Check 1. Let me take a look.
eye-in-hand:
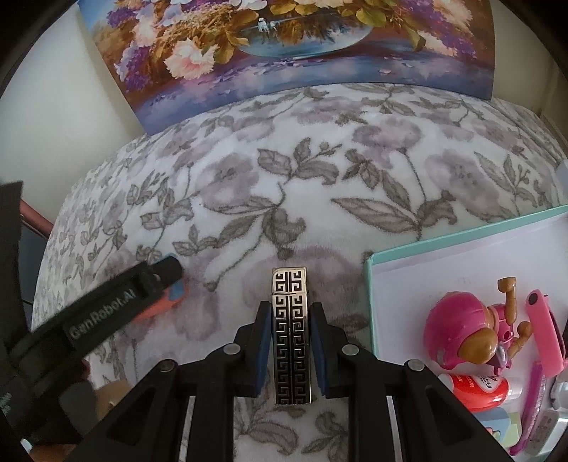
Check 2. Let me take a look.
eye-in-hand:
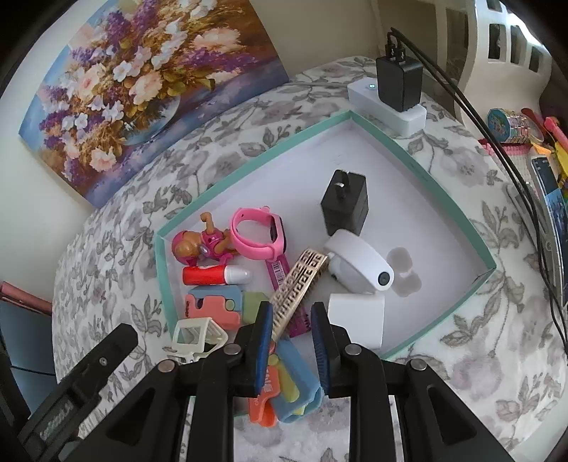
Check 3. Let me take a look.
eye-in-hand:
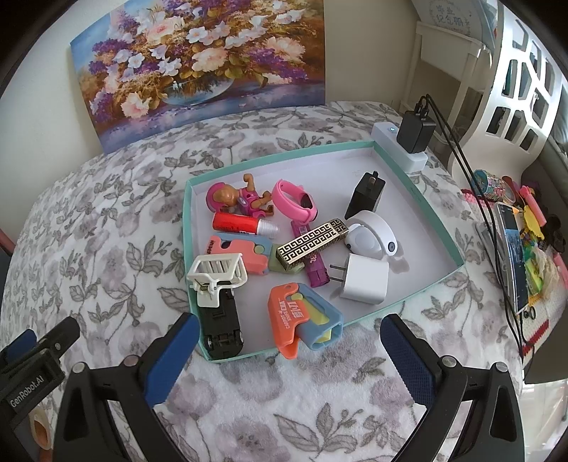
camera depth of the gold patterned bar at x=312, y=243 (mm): 211
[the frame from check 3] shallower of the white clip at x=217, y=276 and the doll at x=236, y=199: white clip
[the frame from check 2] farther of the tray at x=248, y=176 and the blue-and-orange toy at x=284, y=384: tray
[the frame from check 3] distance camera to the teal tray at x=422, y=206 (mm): 246
